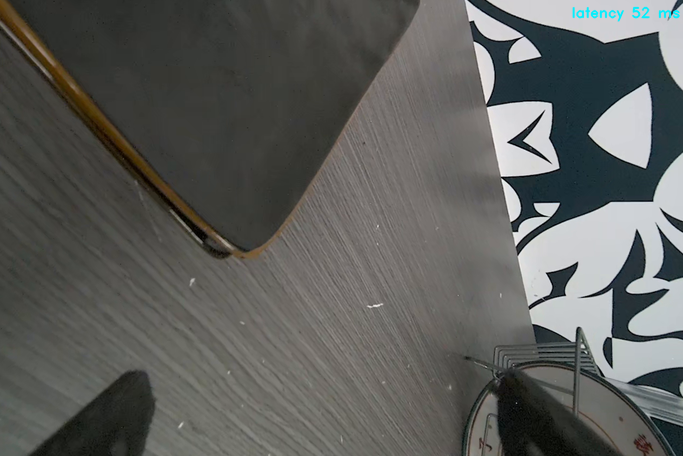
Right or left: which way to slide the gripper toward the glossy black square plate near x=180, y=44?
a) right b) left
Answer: b
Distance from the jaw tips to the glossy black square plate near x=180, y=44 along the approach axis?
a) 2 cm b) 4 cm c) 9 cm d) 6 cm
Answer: d
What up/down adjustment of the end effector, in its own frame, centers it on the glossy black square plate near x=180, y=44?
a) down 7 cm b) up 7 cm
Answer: b
